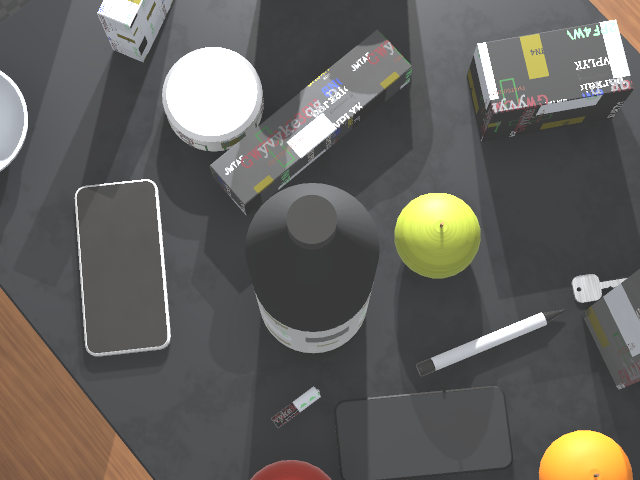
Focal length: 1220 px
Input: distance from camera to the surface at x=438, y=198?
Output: 98.4 cm.
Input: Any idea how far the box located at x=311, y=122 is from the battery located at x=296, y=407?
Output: 23.7 cm.
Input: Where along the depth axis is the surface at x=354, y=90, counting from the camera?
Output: 102.4 cm.
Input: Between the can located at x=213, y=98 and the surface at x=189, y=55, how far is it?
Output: 4.4 cm.
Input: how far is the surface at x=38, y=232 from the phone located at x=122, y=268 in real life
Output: 8.1 cm.
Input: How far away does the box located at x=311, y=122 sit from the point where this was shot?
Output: 101.8 cm.
